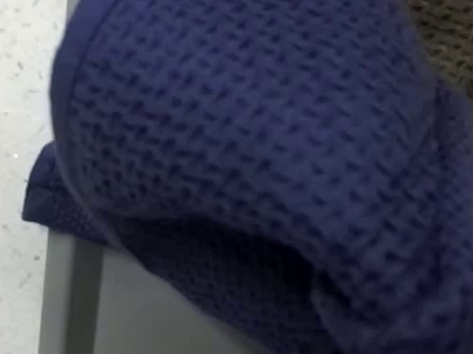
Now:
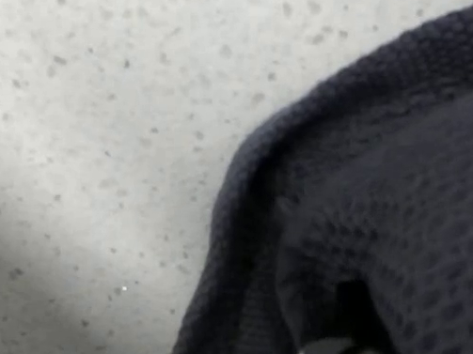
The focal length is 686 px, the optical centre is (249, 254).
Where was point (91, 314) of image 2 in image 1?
out of view
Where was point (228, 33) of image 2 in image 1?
out of view
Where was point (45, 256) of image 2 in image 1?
out of view
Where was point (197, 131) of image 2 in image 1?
out of view
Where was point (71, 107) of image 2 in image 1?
out of view
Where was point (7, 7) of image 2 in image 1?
out of view
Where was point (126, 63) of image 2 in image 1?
out of view
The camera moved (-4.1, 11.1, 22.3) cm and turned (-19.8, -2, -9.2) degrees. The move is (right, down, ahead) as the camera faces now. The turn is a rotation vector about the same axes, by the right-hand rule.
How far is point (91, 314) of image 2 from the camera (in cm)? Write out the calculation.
Same point in image 1: out of view, so can't triangulate
Estimated depth ~ 23.4 cm
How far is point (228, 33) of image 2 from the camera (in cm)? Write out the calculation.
Same point in image 1: out of view, so can't triangulate
Estimated depth ~ 17.2 cm
